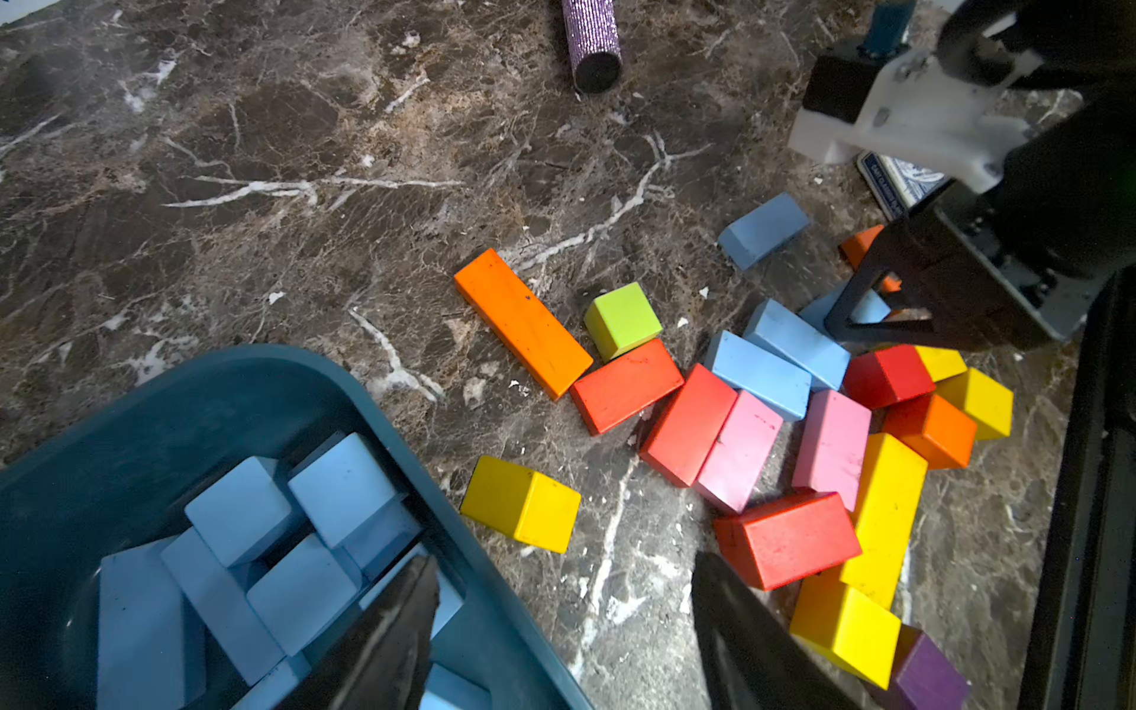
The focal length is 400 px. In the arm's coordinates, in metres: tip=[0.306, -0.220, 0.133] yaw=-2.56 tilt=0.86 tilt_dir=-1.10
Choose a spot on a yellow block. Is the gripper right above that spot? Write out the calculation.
Yellow block: at (515, 499)
Going straight down, the gripper lands at: (530, 543)
Gap right in the picture ~ -0.008 m
Gap up in the picture ~ 0.019 m
Picture right, in the arm's axes = (cos(yaw), sin(yaw)) = (cos(-2.56), sin(-2.56)) = (-0.836, -0.549)
Picture up, in the arm's axes = (-sin(yaw), cos(yaw)) = (0.549, -0.836)
Move = gap right * picture right + gap up * picture up = -0.008 * (-0.836, -0.549) + 0.019 * (0.549, -0.836) = (0.017, -0.011) m
Target = tip + move = (0.306, -0.220) + (0.017, -0.011) = (0.323, -0.231) m
Distance to move = sqrt(0.017**2 + (-0.011)**2) = 0.02025 m
Lined up (within 0.02 m)? 0.02025 >= 0.02, so no
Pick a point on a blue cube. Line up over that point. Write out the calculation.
Blue cube: at (771, 225)
Going straight down, the gripper lands at: (530, 543)
Gap right in the picture ~ 0.162 m
Gap up in the picture ~ 0.187 m
Picture right, in the arm's axes = (cos(yaw), sin(yaw)) = (cos(-2.56), sin(-2.56)) = (-0.836, -0.549)
Picture up, in the arm's axes = (-sin(yaw), cos(yaw)) = (0.549, -0.836)
Move = gap right * picture right + gap up * picture up = 0.162 * (-0.836, -0.549) + 0.187 * (0.549, -0.836) = (-0.033, -0.245) m
Target = tip + move = (0.306, -0.220) + (-0.033, -0.245) = (0.273, -0.465) m
Distance to move = sqrt((-0.033)**2 + (-0.245)**2) = 0.247 m
Lined up before moving (within 0.02 m)? 0.247 >= 0.02, so no
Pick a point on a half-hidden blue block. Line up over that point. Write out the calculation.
Half-hidden blue block: at (751, 368)
Going straight down, the gripper lands at: (530, 543)
Gap right in the picture ~ 0.131 m
Gap up in the picture ~ 0.088 m
Picture right, in the arm's axes = (cos(yaw), sin(yaw)) = (cos(-2.56), sin(-2.56)) = (-0.836, -0.549)
Picture up, in the arm's axes = (-sin(yaw), cos(yaw)) = (0.549, -0.836)
Move = gap right * picture right + gap up * picture up = 0.131 * (-0.836, -0.549) + 0.088 * (0.549, -0.836) = (-0.061, -0.145) m
Target = tip + move = (0.306, -0.220) + (-0.061, -0.145) = (0.245, -0.365) m
Distance to move = sqrt((-0.061)**2 + (-0.145)**2) = 0.157 m
Lined up before moving (within 0.02 m)? 0.157 >= 0.02, so no
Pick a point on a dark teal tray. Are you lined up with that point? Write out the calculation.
Dark teal tray: at (96, 494)
Going straight down, the gripper lands at: (530, 543)
Gap right in the picture ~ -0.169 m
Gap up in the picture ~ 0.018 m
Picture right, in the arm's axes = (cos(yaw), sin(yaw)) = (cos(-2.56), sin(-2.56)) = (-0.836, -0.549)
Picture up, in the arm's axes = (-sin(yaw), cos(yaw)) = (0.549, -0.836)
Move = gap right * picture right + gap up * picture up = -0.169 * (-0.836, -0.549) + 0.018 * (0.549, -0.836) = (0.151, 0.078) m
Target = tip + move = (0.306, -0.220) + (0.151, 0.078) = (0.457, -0.142) m
Distance to move = sqrt(0.151**2 + 0.078**2) = 0.170 m
Lined up (within 0.02 m)? 0.170 >= 0.02, so no
